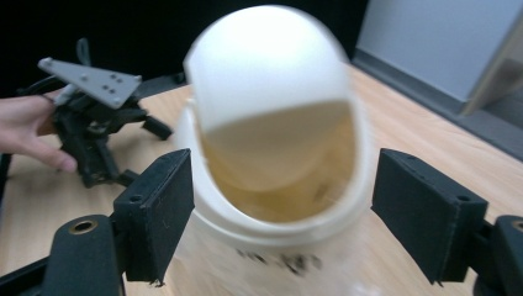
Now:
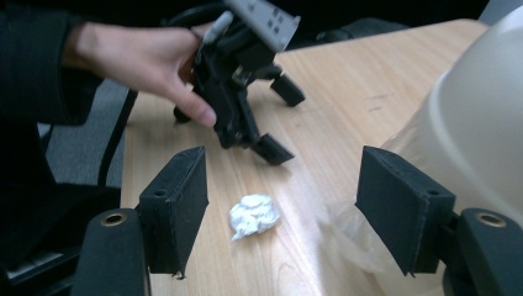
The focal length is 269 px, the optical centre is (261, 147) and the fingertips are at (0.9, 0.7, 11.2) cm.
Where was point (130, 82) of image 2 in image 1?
out of view
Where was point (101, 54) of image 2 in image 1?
out of view
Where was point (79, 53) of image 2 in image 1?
out of view
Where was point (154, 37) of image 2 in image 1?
[5, 107]
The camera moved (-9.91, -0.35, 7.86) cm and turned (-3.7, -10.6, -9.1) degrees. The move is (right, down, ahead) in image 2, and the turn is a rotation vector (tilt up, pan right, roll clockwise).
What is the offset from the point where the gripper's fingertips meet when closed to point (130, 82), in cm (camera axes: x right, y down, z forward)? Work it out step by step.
Match in image 1: out of view, so can't triangulate
Depth ≈ 22.0 cm
Right of the camera = (x - centre x) × depth / focal length = (130 - 261) × 22.0 / 269 = -10.7 cm
Down from the camera = (y - centre y) × depth / focal length = (82 - 147) × 22.0 / 269 = -5.3 cm
Offset = (right, down, depth) - fingertips = (-10.7, -5.3, 22.0) - (0.9, 0.7, 11.2) = (-11.6, -6.0, 10.8) cm
Would the fingertips close on that exact spot? no
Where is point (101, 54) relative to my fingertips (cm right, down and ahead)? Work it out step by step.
Match in image 1: out of view, so can't triangulate
Depth ≈ 20.9 cm
Right of the camera = (x - centre x) × depth / focal length = (101 - 261) × 20.9 / 269 = -12.4 cm
Down from the camera = (y - centre y) × depth / focal length = (54 - 147) × 20.9 / 269 = -7.2 cm
Offset = (right, down, depth) - fingertips = (-12.4, -7.2, 20.9) - (0.9, 0.7, 11.2) = (-13.3, -7.9, 9.7) cm
Would the fingertips close on that exact spot? no
